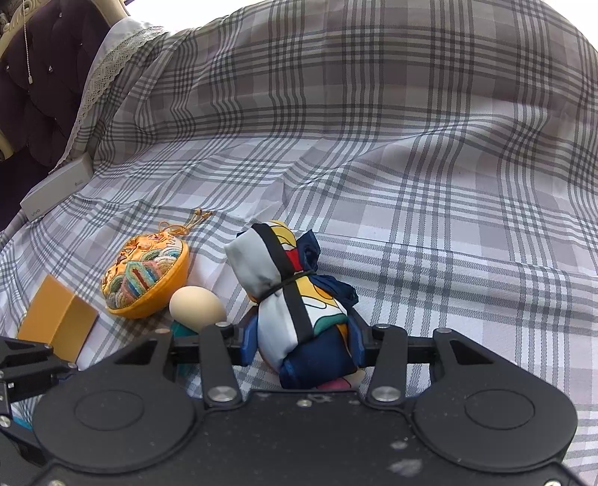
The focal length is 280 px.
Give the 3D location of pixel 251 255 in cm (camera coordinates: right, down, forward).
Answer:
(-2.6, 0.5, 13.0)

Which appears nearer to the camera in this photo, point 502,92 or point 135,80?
point 502,92

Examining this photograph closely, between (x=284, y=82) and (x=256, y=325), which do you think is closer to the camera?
(x=256, y=325)

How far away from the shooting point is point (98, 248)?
264mm

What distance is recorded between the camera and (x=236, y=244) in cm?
13.3

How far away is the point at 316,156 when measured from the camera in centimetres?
29.4

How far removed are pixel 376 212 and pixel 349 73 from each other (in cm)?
17.5

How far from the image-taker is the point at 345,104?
29.8 centimetres

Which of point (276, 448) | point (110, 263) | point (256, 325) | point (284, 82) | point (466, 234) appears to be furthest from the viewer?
point (284, 82)

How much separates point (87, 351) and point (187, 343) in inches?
7.46

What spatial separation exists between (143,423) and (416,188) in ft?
0.84

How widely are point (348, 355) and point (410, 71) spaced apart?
0.29 m

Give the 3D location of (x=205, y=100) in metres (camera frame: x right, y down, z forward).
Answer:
(-0.152, -0.218, 0.359)

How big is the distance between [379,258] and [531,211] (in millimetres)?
169

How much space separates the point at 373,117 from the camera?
0.948ft

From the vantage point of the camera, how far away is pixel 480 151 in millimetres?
230

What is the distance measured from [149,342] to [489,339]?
17.9 centimetres

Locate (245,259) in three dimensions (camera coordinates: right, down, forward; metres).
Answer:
(-0.029, 0.007, 0.130)

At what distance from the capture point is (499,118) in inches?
8.42

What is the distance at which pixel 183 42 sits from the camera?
0.34m

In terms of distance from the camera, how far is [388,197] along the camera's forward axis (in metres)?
0.24

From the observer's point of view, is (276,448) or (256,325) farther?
(256,325)

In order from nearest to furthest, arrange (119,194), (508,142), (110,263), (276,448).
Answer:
(276,448)
(508,142)
(110,263)
(119,194)
